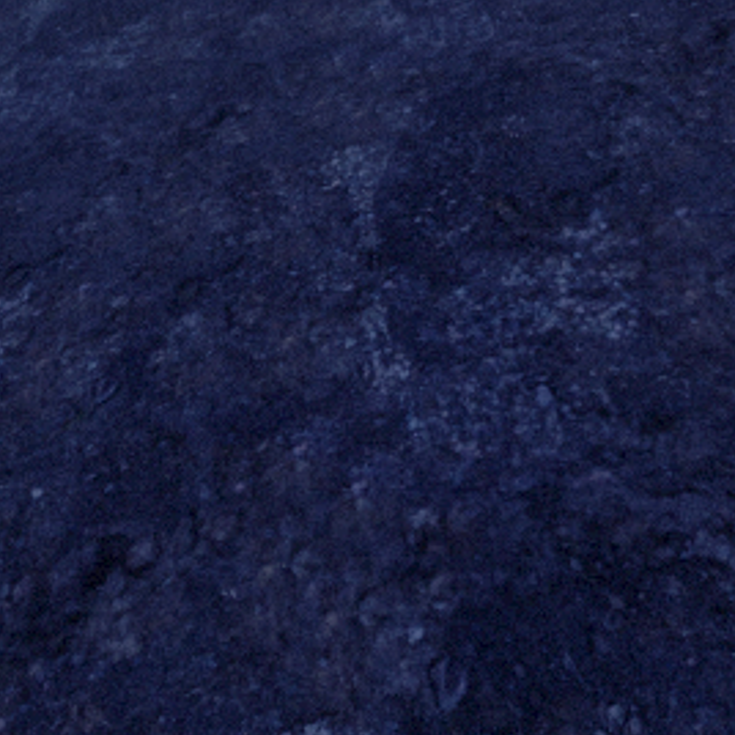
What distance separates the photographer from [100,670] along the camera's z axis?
3657mm

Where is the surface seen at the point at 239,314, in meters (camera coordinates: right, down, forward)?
(-0.69, -0.31, 4.71)

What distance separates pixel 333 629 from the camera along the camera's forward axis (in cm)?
358

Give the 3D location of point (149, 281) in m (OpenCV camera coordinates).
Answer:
(-1.28, -0.52, 5.03)

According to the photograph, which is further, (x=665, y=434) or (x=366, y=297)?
(x=366, y=297)

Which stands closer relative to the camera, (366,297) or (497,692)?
(497,692)

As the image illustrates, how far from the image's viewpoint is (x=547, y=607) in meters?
3.48

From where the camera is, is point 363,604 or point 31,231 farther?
point 31,231

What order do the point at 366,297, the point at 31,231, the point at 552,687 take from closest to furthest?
the point at 552,687
the point at 366,297
the point at 31,231

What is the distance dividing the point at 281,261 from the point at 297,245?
0.15 m

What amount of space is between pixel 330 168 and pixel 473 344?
170cm

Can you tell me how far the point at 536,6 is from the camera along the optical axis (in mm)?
6039

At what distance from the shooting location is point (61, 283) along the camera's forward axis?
17.0 ft

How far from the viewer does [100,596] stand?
3.85 meters

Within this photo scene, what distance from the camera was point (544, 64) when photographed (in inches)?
220

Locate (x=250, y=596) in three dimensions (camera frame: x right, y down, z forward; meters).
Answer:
(-0.48, 0.86, 3.72)

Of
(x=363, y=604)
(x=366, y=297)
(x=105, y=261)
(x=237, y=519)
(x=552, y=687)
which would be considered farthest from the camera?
(x=105, y=261)

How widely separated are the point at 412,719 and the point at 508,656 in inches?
15.6

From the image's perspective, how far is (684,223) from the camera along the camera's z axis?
177 inches

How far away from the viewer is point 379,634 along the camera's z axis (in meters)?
3.54

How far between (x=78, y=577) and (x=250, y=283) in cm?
174

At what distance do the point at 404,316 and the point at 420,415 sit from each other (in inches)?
23.5

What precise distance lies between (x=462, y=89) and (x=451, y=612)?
11.2ft
